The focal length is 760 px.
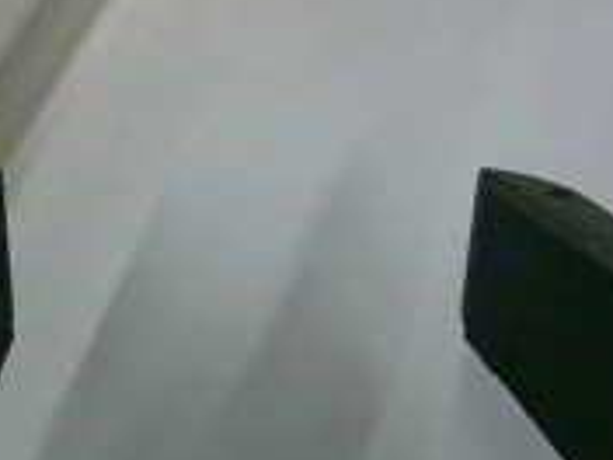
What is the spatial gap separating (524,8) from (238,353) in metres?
0.088

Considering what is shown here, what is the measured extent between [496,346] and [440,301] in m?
0.038

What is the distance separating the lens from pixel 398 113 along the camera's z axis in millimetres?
146

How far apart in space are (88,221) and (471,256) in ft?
0.227

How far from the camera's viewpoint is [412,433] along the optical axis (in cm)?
12.9

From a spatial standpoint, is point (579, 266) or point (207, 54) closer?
point (579, 266)

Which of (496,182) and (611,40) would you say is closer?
(496,182)

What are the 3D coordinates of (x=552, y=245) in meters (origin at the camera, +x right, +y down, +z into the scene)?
(0.026, 0.001, 0.087)

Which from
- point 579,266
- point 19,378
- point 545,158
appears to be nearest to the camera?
point 579,266

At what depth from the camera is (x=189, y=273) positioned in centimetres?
13.4

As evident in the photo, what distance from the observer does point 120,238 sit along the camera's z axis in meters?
0.134

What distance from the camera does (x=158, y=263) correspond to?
0.134m

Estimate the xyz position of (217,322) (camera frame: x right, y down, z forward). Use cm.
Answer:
(-1.6, 1.6, 13.2)

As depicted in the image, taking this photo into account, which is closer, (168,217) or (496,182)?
(496,182)

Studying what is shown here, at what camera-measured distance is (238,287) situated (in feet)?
0.439

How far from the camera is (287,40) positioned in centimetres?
14.9

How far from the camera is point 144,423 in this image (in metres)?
0.125

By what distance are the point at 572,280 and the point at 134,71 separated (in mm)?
93

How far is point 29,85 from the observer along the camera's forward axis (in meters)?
0.142

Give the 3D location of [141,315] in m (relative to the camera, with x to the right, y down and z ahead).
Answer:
(-0.029, 0.015, 0.131)

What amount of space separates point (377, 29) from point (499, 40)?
0.077 feet

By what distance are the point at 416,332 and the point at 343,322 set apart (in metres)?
0.012

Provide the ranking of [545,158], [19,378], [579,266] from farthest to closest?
[545,158] > [19,378] > [579,266]
